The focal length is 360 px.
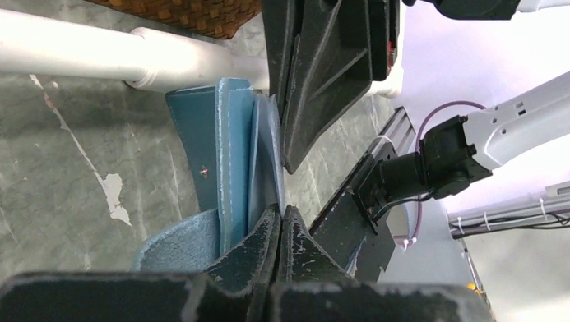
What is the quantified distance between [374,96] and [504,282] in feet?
2.209

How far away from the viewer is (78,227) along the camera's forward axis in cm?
19.6

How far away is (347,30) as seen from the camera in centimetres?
18.6

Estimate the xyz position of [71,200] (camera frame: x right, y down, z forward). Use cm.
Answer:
(-11.7, 2.2, 19.8)

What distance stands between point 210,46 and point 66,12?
0.092 metres

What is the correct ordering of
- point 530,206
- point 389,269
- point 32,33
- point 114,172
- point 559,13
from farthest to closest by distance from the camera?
point 530,206
point 559,13
point 389,269
point 114,172
point 32,33

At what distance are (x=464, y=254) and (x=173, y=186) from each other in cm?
78.0

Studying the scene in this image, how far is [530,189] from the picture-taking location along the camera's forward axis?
0.727 meters

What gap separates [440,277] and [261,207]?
1.974 feet

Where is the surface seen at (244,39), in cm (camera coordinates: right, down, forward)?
(-4.1, -12.6, 37.4)

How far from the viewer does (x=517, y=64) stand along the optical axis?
63.1 centimetres

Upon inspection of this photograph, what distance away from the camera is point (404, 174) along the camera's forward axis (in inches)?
19.15

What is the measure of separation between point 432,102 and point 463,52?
0.114 m

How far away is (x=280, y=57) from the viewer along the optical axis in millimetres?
170

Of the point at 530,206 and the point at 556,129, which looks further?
the point at 530,206

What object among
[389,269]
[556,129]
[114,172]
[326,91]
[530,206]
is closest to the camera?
[326,91]

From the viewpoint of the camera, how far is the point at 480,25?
0.635 metres

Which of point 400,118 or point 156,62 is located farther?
point 400,118

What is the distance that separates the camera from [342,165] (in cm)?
46.3

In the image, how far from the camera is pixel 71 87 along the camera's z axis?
21.7cm

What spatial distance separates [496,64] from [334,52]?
60.5 cm

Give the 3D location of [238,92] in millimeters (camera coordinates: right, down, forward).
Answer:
(-18, -27, 139)

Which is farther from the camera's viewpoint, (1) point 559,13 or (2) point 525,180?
(2) point 525,180
